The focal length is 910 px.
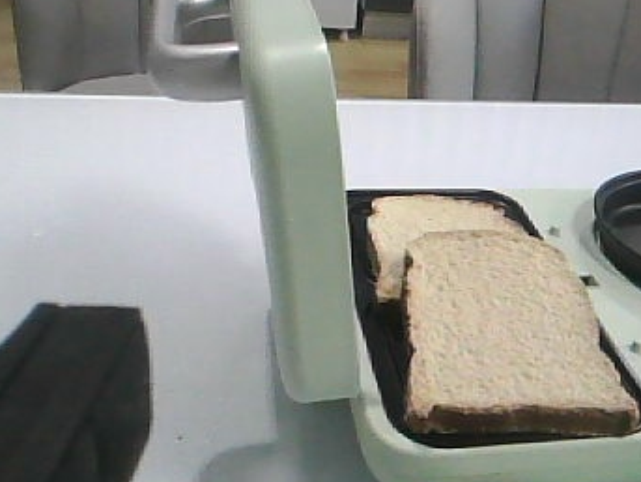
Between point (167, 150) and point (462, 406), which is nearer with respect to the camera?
point (462, 406)

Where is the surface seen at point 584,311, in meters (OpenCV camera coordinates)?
(0.138, 0.037, 0.476)

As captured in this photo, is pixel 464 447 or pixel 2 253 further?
pixel 2 253

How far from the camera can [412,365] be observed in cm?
44.1

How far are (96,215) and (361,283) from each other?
256mm

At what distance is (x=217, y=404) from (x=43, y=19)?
3.935ft

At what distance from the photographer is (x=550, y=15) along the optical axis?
55.43 inches

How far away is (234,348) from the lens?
57.2 cm

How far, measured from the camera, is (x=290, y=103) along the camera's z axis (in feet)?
1.07

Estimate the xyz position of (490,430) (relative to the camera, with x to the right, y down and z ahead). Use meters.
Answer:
(0.079, 0.088, 0.429)

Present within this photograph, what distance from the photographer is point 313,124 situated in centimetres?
32.8

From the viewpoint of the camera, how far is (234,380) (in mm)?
546

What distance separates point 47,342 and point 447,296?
0.39 metres

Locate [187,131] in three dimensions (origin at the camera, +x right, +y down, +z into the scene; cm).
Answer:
(-11.9, -9.9, 84.1)

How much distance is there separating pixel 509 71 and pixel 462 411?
1.08 m

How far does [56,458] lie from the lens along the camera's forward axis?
0.09 meters

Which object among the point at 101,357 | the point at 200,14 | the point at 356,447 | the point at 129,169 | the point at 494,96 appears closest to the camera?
the point at 101,357

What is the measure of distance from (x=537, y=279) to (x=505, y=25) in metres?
0.98

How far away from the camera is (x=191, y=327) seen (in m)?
0.59

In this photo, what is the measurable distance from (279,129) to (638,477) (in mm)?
261

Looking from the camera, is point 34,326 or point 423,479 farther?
point 423,479

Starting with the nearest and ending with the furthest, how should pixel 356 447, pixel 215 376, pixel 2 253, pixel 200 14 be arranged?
pixel 200 14 → pixel 356 447 → pixel 215 376 → pixel 2 253

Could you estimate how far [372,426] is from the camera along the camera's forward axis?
432 millimetres
